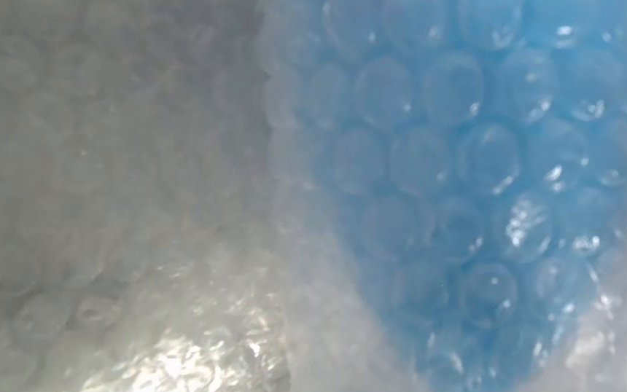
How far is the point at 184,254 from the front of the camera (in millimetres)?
137

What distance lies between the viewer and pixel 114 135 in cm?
13.1

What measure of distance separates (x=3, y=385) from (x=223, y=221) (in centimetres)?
5.7

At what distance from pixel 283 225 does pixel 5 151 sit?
62 millimetres

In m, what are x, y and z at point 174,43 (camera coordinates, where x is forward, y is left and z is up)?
(0.133, 0.032, 0.035)

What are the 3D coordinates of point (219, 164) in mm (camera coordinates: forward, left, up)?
(138, 23, 8)

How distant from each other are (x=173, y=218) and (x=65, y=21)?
47mm

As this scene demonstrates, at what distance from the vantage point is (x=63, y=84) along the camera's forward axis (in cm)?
12.7

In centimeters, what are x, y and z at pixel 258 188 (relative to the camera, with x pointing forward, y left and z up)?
(14.1, 1.3, 0.2)

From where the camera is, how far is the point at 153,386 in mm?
137

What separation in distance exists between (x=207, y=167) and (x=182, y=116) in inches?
0.52

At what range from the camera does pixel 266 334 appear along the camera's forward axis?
0.474 feet

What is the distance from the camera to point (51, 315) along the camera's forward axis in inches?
5.11

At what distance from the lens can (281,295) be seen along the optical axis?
0.474 ft

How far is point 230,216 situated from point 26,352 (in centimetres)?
5.2

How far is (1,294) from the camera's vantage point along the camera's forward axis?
127 mm

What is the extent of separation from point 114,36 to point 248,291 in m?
0.067

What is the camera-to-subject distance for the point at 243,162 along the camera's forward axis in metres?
0.139
